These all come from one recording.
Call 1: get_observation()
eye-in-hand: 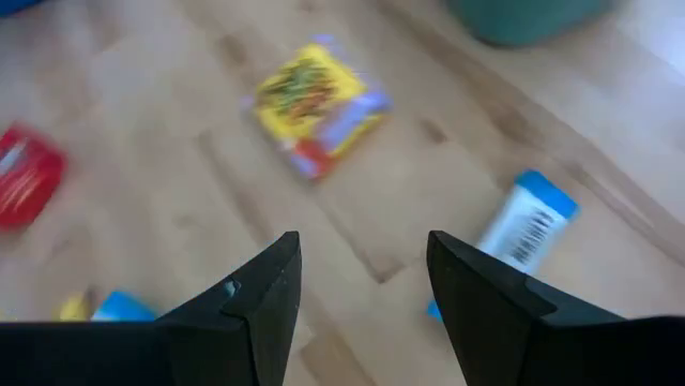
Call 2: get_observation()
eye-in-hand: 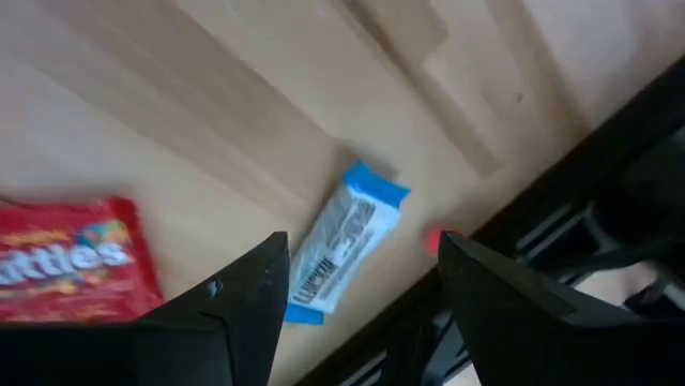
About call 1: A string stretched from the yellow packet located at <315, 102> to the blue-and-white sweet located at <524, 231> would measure 13.9 centimetres.
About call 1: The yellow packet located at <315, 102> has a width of 6.8 centimetres.
